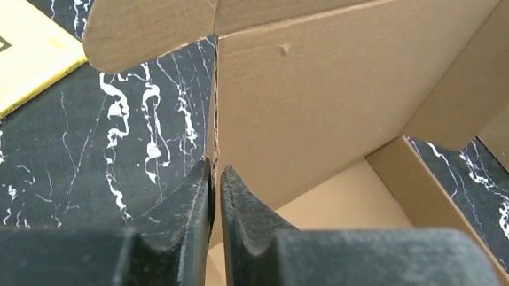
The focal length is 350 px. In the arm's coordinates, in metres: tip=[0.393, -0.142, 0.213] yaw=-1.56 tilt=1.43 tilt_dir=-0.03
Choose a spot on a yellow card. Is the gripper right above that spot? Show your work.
Yellow card: pixel (5, 50)
Going straight down, the gripper lands at: (150, 261)
Error right in the image ≈ -0.174 m
Error up in the image ≈ 0.193 m
Image right, in the arm's axes = (cos(yaw), sin(yaw)) = (cos(-1.56), sin(-1.56)) = (0.011, -1.000)
Image up, in the arm's axes = (-sin(yaw), cos(yaw)) = (1.000, 0.011)
Move = error right × image right + error up × image up = -0.174 × (0.011, -1.000) + 0.193 × (1.000, 0.011) = (0.191, 0.176) m
Goal = tip + move = (0.393, -0.142) + (0.191, 0.176) = (0.584, 0.034) m
Distance to move = √(0.191² + 0.176²) = 0.260 m
Lined up (within 0.02 m)? 0.260 ≥ 0.02, so no
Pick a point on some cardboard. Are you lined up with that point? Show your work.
Cardboard: pixel (358, 24)
Going straight down, the gripper lands at: (150, 261)
Error right in the image ≈ 0.064 m
Error up in the image ≈ 0.073 m
Image right, in the arm's axes = (cos(yaw), sin(yaw)) = (cos(-1.56), sin(-1.56)) = (0.011, -1.000)
Image up, in the arm's axes = (-sin(yaw), cos(yaw)) = (1.000, 0.011)
Move = error right × image right + error up × image up = 0.064 × (0.011, -1.000) + 0.073 × (1.000, 0.011) = (0.074, -0.063) m
Goal = tip + move = (0.393, -0.142) + (0.074, -0.063) = (0.467, -0.205) m
Distance to move = √(0.074² + (-0.063)²) = 0.097 m
Lined up (within 0.02 m)? 0.097 ≥ 0.02, so no
